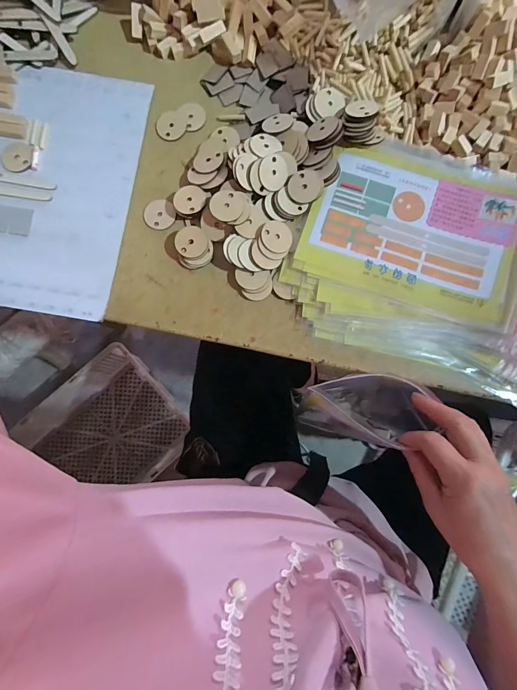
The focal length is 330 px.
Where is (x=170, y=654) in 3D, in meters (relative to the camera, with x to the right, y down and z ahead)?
(-0.046, 0.162, 0.176)

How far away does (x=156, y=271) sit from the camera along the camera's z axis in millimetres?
362

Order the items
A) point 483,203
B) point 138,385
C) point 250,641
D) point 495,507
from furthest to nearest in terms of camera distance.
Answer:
point 138,385, point 483,203, point 495,507, point 250,641

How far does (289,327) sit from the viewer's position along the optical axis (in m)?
0.357

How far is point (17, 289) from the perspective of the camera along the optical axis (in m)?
0.353

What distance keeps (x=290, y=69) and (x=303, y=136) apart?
0.264 feet

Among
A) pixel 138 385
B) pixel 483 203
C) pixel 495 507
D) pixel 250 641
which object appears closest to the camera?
pixel 250 641

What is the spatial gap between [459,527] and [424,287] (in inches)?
8.64

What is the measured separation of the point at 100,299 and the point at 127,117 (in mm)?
211

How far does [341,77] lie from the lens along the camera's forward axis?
14.59 inches

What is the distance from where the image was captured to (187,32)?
37.5 centimetres

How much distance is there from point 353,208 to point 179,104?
0.232m

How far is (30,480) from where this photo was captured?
7.89 inches

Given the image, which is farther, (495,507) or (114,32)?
(114,32)

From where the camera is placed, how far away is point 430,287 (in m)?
0.343

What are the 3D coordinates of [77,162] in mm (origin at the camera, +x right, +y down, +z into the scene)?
(-202, -203, 374)

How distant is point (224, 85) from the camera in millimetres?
384

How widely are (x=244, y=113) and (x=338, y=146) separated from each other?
0.114 meters

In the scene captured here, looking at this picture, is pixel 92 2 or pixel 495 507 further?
pixel 92 2

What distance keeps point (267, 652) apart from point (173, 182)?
1.365 feet

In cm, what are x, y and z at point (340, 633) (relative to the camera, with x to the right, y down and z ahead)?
(5.2, 18.2, 21.2)

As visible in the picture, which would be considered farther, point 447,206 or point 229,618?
point 447,206

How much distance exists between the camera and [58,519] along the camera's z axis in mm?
194
